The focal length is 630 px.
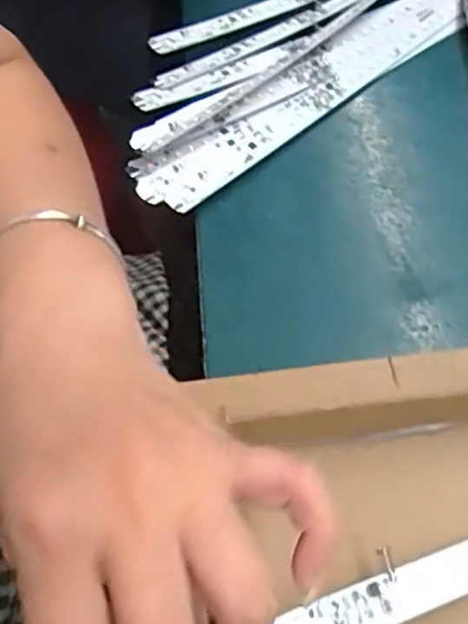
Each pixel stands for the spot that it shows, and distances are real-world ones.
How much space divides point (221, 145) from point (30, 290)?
0.611ft

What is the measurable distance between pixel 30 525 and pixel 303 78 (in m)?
0.340

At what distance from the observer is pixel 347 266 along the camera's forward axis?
0.360 metres

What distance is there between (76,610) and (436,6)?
18.03 inches

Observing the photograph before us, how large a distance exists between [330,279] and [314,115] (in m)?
0.126

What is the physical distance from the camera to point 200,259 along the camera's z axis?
371 millimetres

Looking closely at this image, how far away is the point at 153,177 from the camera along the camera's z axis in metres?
0.381

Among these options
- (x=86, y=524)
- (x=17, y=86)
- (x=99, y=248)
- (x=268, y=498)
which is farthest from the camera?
(x=17, y=86)

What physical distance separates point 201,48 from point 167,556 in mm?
373

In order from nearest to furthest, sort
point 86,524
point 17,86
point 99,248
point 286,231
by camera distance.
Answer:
point 86,524, point 99,248, point 17,86, point 286,231

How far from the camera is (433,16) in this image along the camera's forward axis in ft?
1.468

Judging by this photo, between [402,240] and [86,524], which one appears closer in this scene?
[86,524]

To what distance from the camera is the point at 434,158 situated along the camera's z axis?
394 mm

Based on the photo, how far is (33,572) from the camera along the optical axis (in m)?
0.181

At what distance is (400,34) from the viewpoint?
445mm

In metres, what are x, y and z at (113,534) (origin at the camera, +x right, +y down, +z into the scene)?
(-0.032, 0.060, 0.182)

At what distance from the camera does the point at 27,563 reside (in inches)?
7.16

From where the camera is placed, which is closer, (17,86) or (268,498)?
(268,498)

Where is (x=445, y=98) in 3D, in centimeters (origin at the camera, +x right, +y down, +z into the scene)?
(14.9, -15.1, 42.1)

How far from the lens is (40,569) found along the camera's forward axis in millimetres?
181

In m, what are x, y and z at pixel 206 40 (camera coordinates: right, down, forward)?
(-0.019, -0.201, 0.454)

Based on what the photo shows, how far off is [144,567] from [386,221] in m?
0.256

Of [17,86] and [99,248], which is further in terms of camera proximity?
[17,86]
